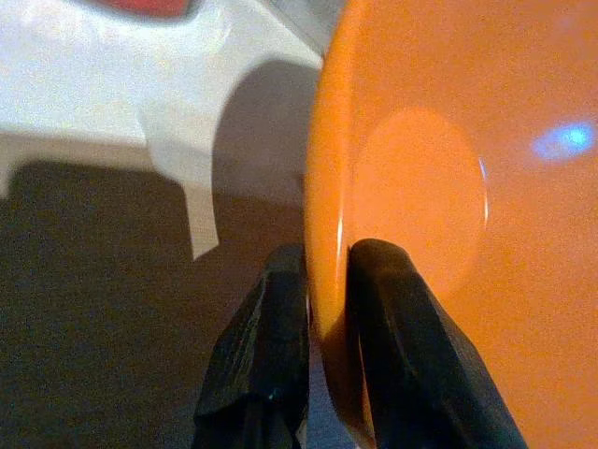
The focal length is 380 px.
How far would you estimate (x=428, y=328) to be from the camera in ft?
0.206

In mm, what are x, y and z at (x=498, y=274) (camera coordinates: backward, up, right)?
(-183, -24, 95)

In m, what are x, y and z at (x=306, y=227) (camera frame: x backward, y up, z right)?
(-0.079, -0.001, 0.001)

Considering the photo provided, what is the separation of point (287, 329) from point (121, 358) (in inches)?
2.49

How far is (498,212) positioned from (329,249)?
144 millimetres

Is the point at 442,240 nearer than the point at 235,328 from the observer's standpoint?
No

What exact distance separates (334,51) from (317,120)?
1.5 centimetres

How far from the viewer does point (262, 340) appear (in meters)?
0.064

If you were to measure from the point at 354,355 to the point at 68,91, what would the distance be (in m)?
0.141

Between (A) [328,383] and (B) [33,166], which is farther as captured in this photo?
(B) [33,166]

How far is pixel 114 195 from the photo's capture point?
12.7 cm

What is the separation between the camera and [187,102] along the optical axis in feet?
0.555

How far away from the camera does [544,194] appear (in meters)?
0.184

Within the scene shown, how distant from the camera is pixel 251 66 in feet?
0.688

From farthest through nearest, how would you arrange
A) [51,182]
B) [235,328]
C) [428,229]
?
[428,229]
[51,182]
[235,328]

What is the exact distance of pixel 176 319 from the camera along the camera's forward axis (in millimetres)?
115

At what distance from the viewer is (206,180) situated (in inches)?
5.96

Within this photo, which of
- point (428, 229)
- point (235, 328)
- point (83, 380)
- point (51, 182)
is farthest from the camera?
point (428, 229)

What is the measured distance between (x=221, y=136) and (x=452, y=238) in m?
0.114

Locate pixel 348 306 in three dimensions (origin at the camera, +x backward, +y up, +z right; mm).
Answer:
(-77, -17, 10)

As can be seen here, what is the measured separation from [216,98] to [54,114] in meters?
0.069

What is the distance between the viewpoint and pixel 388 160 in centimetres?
14.7

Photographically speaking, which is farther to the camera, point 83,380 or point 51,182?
point 51,182
